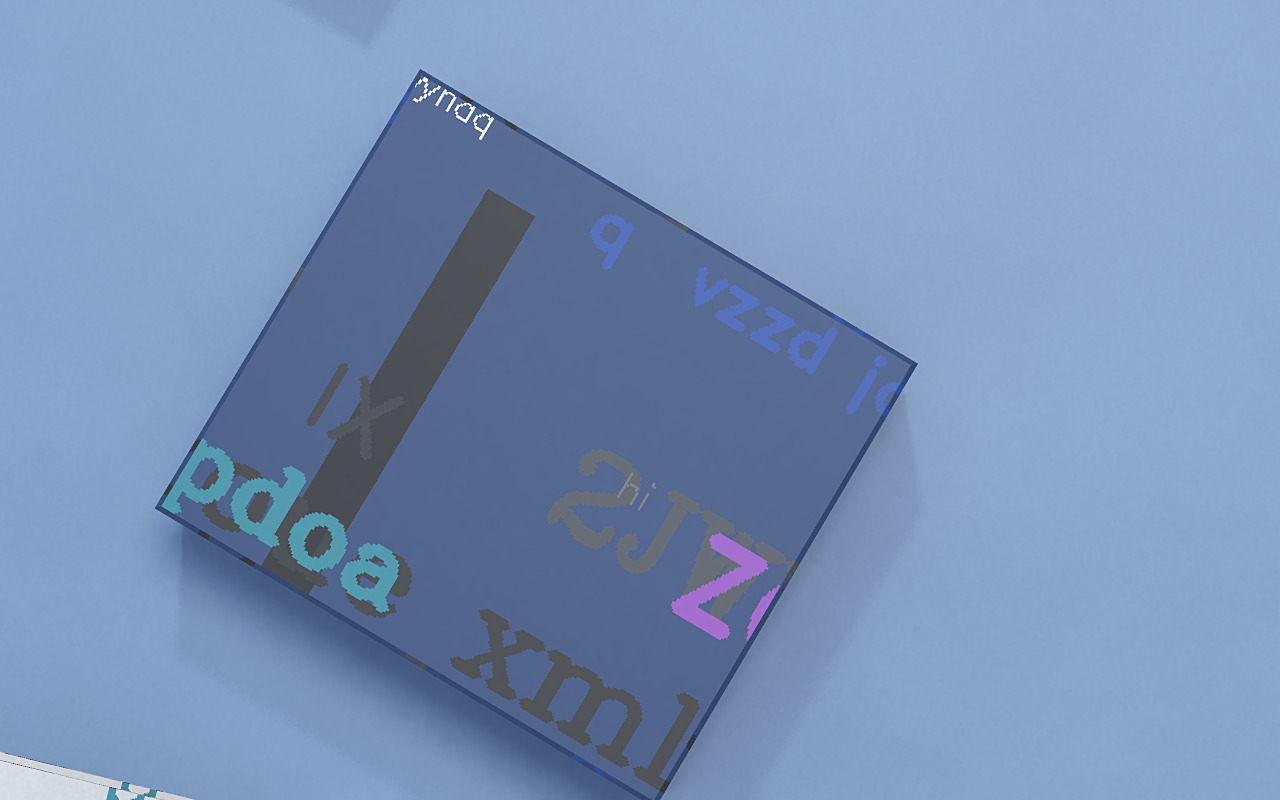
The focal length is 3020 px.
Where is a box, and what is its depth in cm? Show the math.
Pixel: (537, 437)
Opposite edges: (288, 287), (786, 585)
Span in pixels = √((786 − 288)² + (585 − 287)²) = 580 px
Real span ≈ 8.2 cm
Depth = focal length × real span / span in pixels = 3020 × 8.2 / 580 = 42.7 cm
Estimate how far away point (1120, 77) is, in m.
0.459
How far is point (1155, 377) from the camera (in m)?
0.456
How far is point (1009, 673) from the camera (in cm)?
45.4
